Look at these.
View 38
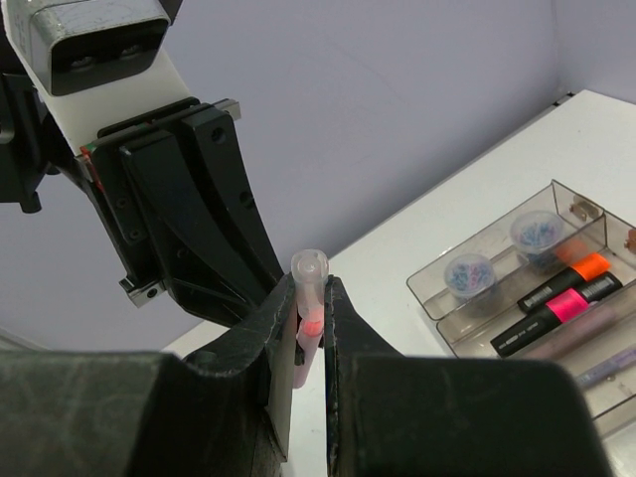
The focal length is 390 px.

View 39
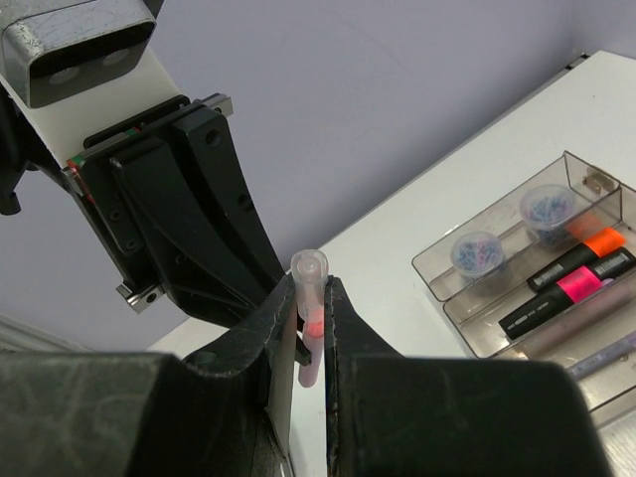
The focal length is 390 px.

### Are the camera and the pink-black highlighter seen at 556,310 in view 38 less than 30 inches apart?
Yes

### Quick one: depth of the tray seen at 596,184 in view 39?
Around 17.5 inches

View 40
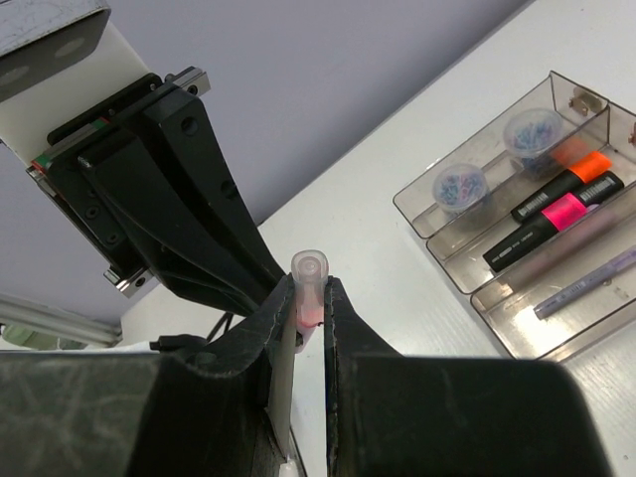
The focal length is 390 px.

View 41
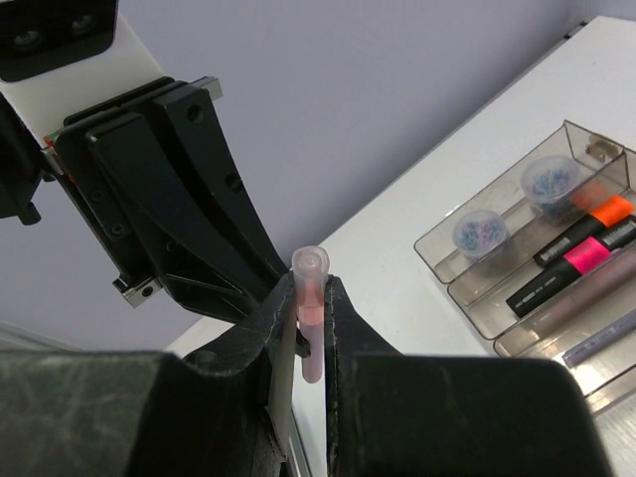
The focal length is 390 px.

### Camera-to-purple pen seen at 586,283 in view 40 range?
Around 14.4 inches

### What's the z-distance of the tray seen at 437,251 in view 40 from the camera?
Around 18.5 inches

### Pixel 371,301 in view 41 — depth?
Around 21.7 inches

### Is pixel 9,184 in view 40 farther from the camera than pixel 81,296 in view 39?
No

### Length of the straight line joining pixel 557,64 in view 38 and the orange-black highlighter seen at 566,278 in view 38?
Around 17.0 inches

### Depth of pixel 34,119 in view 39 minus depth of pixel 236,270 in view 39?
Around -1.6 inches

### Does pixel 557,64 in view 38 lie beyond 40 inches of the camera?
No

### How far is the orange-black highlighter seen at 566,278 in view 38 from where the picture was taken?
Around 17.6 inches

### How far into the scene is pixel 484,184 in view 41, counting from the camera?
Around 21.4 inches

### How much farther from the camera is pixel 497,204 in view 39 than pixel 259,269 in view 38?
11.2 inches

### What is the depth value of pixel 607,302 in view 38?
Around 15.0 inches

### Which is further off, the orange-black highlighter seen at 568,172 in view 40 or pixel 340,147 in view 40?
Pixel 340,147 in view 40

